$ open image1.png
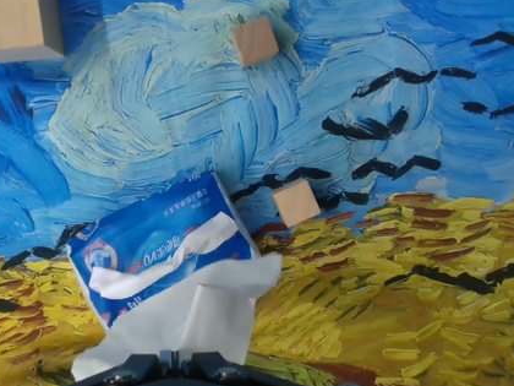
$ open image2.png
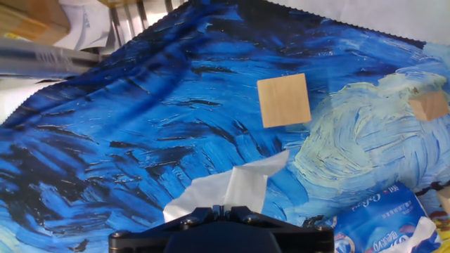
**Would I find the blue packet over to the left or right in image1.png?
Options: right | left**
left

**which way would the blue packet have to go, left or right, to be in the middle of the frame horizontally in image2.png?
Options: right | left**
left

